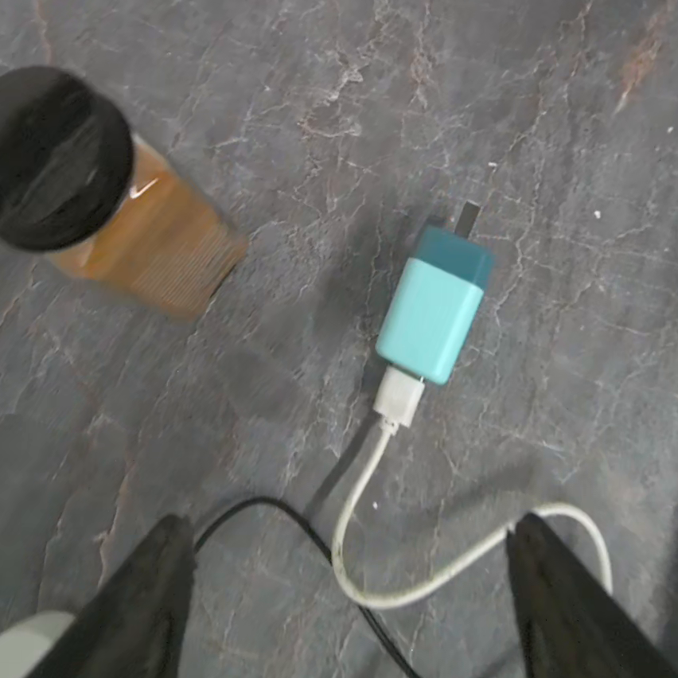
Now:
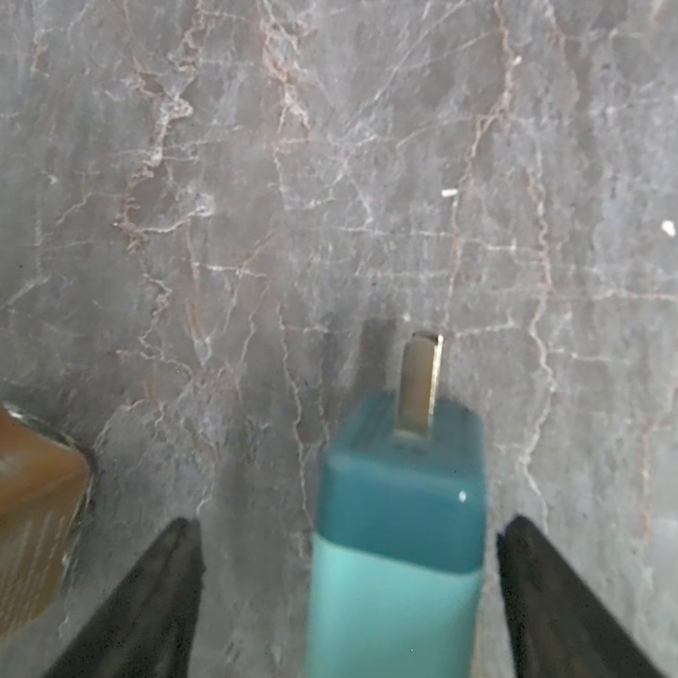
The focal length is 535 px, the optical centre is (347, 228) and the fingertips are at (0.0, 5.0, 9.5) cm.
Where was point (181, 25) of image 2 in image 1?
[369, 36]
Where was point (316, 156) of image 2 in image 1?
[425, 124]
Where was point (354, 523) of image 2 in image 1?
[430, 255]
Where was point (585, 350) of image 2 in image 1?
[542, 261]
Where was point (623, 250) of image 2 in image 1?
[572, 218]
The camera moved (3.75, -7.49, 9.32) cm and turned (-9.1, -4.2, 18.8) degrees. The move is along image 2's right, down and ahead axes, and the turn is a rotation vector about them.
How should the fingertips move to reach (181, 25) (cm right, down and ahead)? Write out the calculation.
Match in image 1: (369, 36)
Lens distortion: small
With the camera's turn undone = (369, 36) rotated by (9.1, 4.2, -18.8) degrees = (328, -69)
Parallax in x = 328 − 181 = 147 px
Pixels from centre = 328 − 347 = -19 px
Depth = (focal length × move right − pixels from centre × move ahead) / parallax = (535 × 3.75 − (-19) × 9.32) / 147 = (2006.25 − (-177.08)) / 147 = 2183.33 / 147 = 14.9 cm
Right of the camera ≈ -4.6 cm
Down from the camera ≈ -5.3 cm
Offset = (right, down, depth) − fingertips = (-4.6, -5.3, 14.9) − (0.0, 5.0, 9.5) = (-4.6, -10.3, 5.4) cm
If I closed now, would that point be between the fingertips? no
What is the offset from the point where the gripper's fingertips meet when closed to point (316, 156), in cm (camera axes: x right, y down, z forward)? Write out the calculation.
Match in image 1: (425, 124)
Lens distortion: small
With the camera's turn undone = (425, 124) rotated by (9.1, 4.2, -18.8) degrees = (415, 4)
Parallax in y = 4 − 156 = -152 px
Pixels from centre = 4 − 228 = -224 px
Depth = (focal length × move down − pixels from centre × move ahead) / parallax = (535 × (-7.49) − (-224) × 9.32) / (-152) = (-4007.15 − (-2087.68)) / (-152) = -1919.47 / (-152) = 12.6 cm
Right of the camera = (x − centre x) × depth / focal length = (316 − 347) × 12.6 / 535 = -0.7 cm
Down from the camera = (y − centre y) × depth / focal length = (156 − 228) × 12.6 / 535 = -1.7 cm
Offset = (right, down, depth) − fingertips = (-0.7, -1.7, 12.6) − (0.0, 5.0, 9.5) = (-0.7, -6.7, 3.1) cm
If I closed now, would that point be between the fingertips? no
